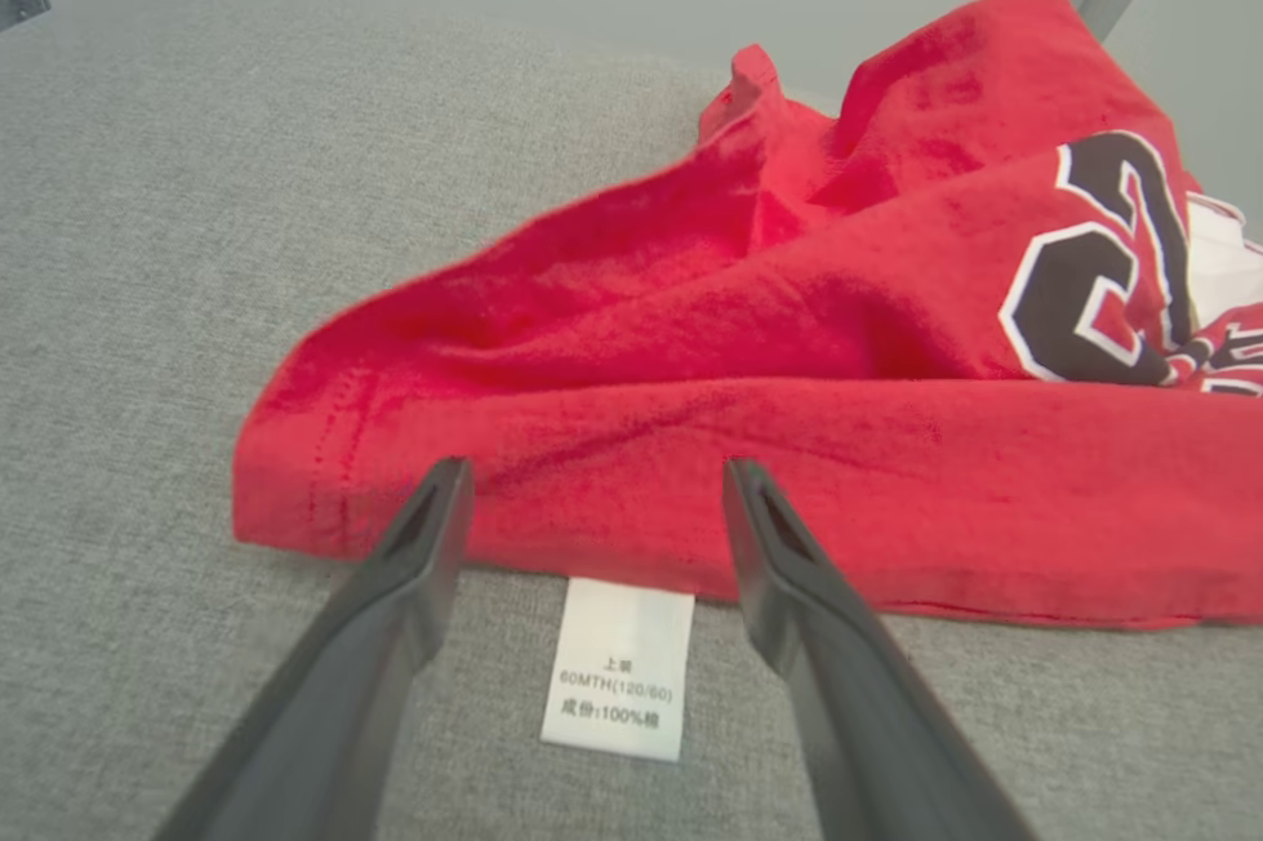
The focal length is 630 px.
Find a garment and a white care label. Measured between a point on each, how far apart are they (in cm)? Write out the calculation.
Garment: at (815, 305), depth ≈ 13.8 cm
White care label: at (626, 623), depth ≈ 12.7 cm
Offset in the image plane ≈ 8.0 cm
Depth offset = 13.8 - 12.7 = 1.1 cm
Straight-line distance = sqrt(offset in the image plane^2 + depth offset^2) = sqrt(8.0^2 + 1.1^2) = 8.1 cm
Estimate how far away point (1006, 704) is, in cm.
12.9
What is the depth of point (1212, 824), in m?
0.121
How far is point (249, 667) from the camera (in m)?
0.114
